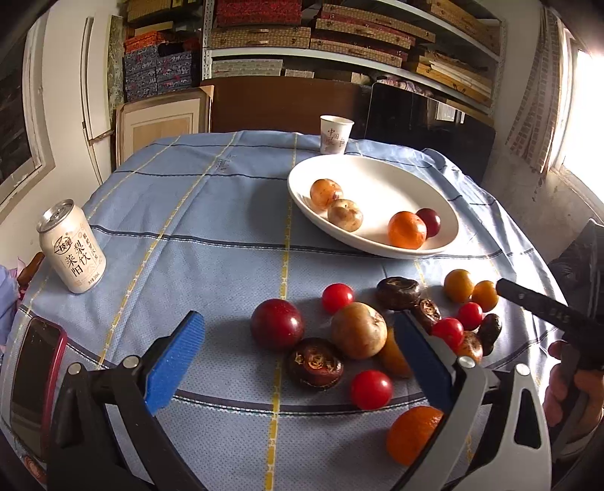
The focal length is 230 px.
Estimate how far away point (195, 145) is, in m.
0.481
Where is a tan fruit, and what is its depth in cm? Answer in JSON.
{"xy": [359, 329], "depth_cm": 15.0}
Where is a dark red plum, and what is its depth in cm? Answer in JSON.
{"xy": [276, 323], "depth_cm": 15.4}
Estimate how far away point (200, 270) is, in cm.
22.0
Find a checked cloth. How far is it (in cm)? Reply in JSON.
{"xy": [211, 212], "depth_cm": 29.1}
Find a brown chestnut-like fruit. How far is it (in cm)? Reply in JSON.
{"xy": [315, 363], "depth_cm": 14.8}
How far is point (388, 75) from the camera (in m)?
1.026
